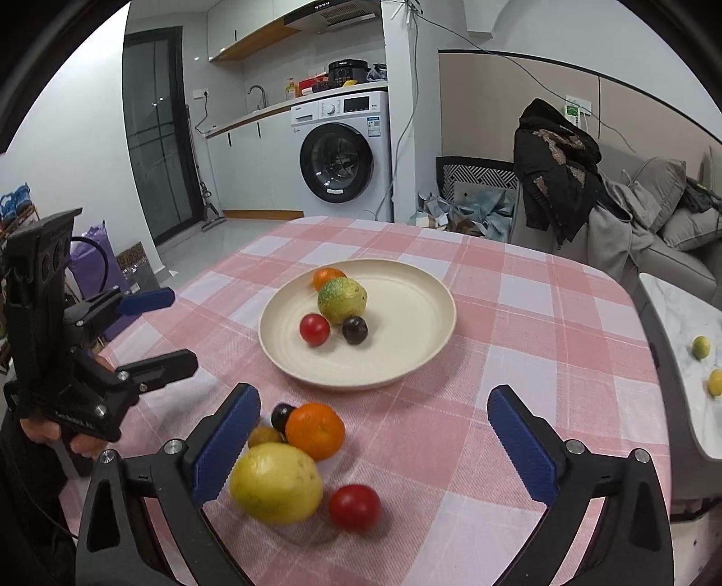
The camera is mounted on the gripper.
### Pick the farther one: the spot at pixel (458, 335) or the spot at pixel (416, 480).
The spot at pixel (458, 335)

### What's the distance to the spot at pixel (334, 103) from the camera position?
1332 mm

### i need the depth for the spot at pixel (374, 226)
547 mm

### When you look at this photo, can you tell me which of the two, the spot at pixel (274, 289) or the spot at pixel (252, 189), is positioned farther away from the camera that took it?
The spot at pixel (252, 189)

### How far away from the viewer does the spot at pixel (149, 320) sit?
342 mm

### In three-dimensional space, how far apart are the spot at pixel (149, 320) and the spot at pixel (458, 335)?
462 mm

